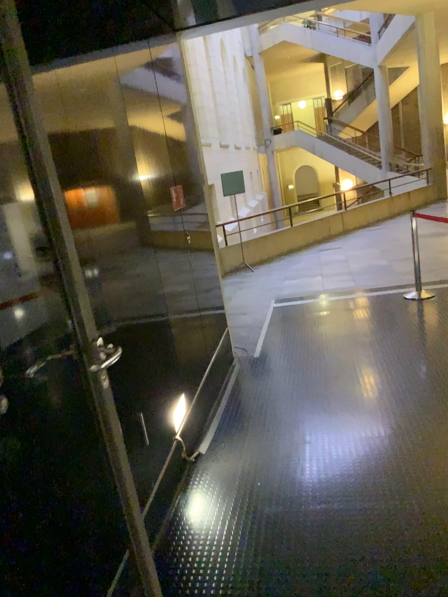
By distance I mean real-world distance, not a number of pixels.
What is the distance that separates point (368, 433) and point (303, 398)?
2.20 feet

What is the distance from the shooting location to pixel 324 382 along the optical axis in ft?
12.0

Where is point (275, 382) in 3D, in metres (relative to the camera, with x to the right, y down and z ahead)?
(0.41, 0.70, 3.82)

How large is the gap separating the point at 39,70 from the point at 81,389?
1139 mm

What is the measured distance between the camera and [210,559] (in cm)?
206

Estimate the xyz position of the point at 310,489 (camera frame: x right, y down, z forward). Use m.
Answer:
(0.43, 0.97, 2.43)

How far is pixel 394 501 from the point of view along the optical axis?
2.24m

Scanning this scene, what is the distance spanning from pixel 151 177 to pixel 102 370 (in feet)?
6.61

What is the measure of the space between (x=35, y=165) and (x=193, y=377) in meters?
2.21

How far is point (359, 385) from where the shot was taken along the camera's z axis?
3.53 m

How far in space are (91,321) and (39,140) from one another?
0.51 metres

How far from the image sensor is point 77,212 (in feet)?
6.64

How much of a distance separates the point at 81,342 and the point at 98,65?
1.39 metres

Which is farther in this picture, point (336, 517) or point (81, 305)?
point (336, 517)

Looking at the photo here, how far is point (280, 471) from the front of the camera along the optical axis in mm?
2631

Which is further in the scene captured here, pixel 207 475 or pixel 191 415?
pixel 191 415

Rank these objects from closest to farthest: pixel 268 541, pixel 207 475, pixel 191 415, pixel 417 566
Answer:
1. pixel 417 566
2. pixel 268 541
3. pixel 207 475
4. pixel 191 415

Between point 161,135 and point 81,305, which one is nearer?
point 81,305

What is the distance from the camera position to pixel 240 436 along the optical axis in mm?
3078

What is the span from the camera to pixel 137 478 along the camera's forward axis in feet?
7.58

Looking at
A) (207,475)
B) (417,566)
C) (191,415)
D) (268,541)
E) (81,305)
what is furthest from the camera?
(191,415)

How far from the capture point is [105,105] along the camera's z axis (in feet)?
7.59

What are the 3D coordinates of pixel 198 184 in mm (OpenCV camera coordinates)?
(-210, -919, 4215)
